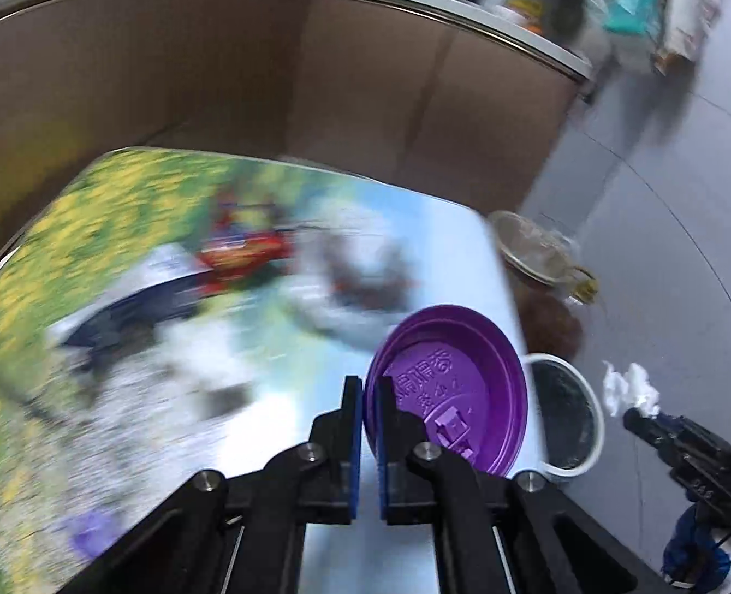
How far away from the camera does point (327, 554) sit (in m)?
0.160

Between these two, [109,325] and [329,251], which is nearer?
[109,325]

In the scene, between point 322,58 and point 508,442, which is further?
point 322,58

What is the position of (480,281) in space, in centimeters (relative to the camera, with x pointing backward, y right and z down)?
(-35.6, 12.7, -1.7)

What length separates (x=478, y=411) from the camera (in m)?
0.135

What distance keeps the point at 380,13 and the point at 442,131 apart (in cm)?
44.6

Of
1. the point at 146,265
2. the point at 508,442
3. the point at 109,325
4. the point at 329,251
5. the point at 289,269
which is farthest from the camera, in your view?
the point at 329,251

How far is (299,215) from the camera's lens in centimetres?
35.8

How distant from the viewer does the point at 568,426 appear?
0.570 metres

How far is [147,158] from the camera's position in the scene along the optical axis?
0.377 m

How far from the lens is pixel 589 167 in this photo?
0.762 metres

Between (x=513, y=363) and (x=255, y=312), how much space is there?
20.3cm

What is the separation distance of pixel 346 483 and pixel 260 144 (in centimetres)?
108.9

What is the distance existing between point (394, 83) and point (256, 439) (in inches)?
41.65

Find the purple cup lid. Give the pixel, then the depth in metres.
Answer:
[447, 388], 0.136 metres

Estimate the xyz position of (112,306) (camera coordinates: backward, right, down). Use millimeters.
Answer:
(-181, -173, 6)

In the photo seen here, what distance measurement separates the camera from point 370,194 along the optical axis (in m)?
0.417

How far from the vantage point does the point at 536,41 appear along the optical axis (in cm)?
67.3
